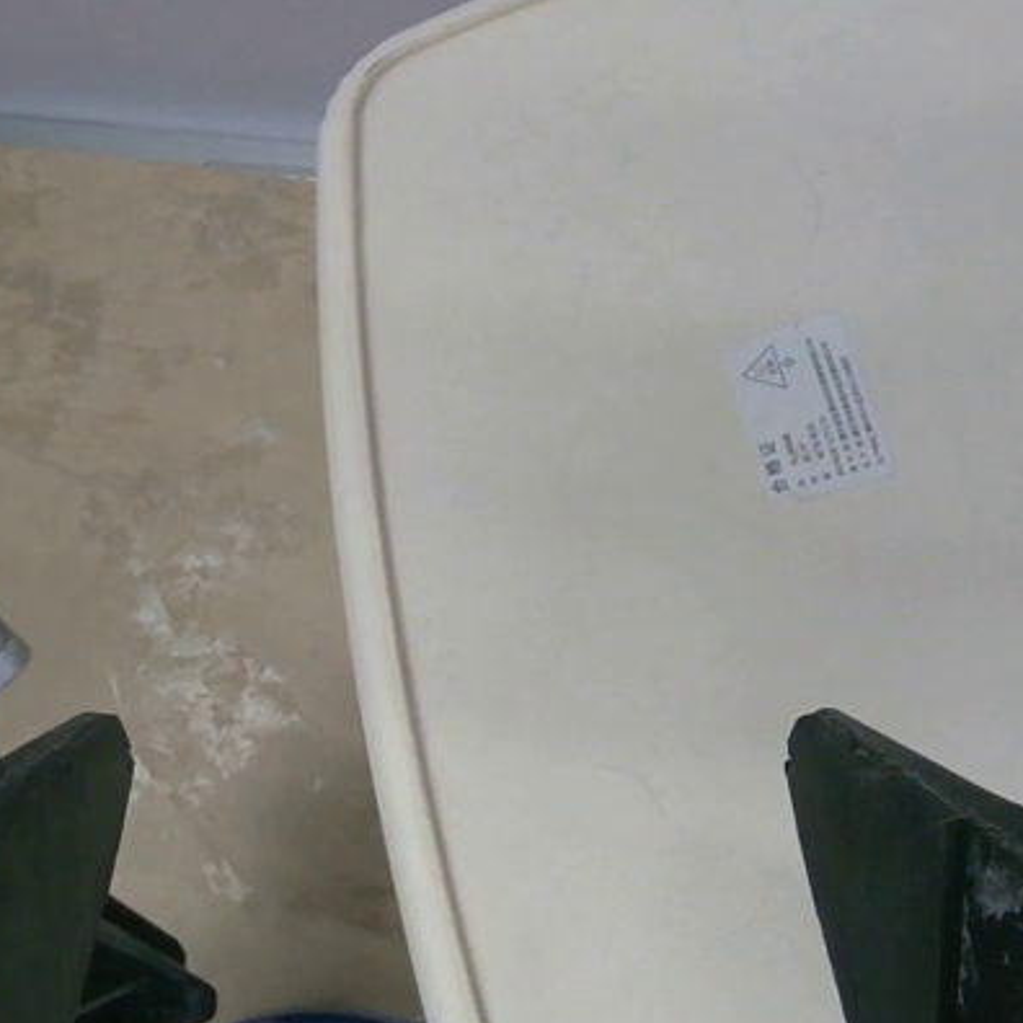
- Ignore everything else; how wide is the sticker in cm? Roughly is fine. Number only. Not visible? Then just say "unknown".
= 3
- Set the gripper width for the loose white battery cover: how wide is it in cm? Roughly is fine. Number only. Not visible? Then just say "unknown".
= unknown
